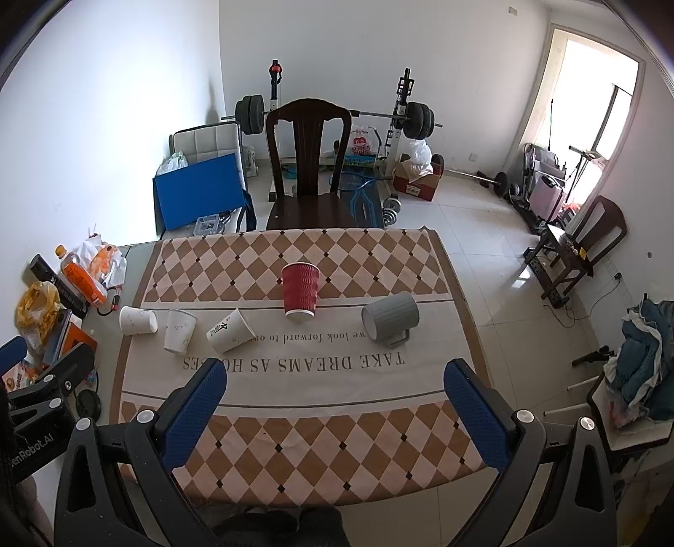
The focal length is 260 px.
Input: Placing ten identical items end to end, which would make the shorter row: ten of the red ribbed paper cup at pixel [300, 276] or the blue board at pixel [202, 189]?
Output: the red ribbed paper cup
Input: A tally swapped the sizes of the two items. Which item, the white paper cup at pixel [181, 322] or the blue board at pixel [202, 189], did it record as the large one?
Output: the white paper cup
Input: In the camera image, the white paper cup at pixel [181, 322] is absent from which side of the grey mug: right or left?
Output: right
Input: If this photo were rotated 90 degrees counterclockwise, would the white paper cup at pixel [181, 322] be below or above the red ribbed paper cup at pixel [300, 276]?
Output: below
